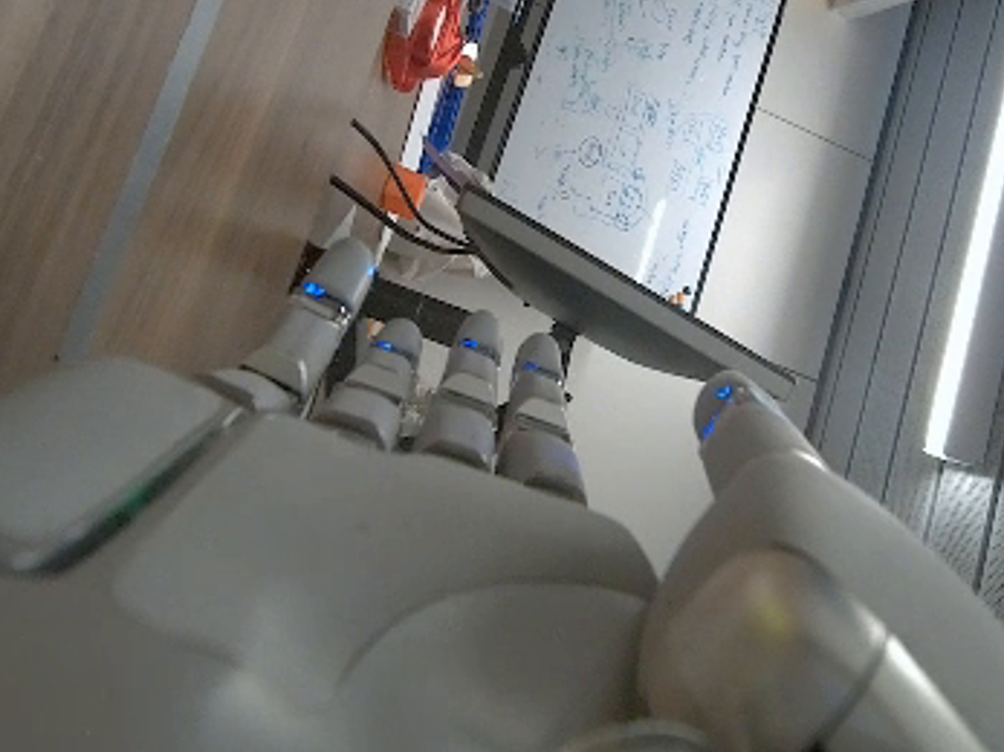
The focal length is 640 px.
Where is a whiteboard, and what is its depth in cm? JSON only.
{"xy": [635, 105], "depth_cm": 216.0}
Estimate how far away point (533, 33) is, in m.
2.135
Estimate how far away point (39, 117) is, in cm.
18.1
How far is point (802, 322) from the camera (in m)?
2.519
